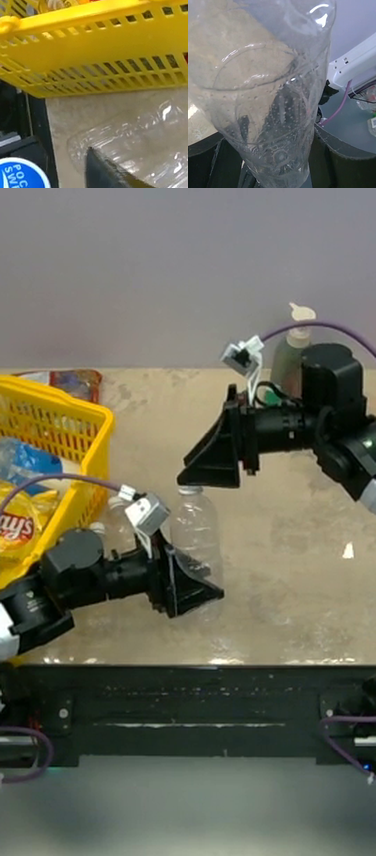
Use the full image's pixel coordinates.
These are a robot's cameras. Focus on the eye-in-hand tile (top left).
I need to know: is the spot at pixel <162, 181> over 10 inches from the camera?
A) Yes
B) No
A)
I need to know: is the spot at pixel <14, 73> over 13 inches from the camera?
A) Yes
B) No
A)
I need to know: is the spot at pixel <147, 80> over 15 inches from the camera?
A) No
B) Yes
B)
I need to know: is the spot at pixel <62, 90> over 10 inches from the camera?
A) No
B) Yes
B)
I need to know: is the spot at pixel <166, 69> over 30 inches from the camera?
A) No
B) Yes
A)
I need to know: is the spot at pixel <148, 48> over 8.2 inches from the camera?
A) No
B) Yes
B)
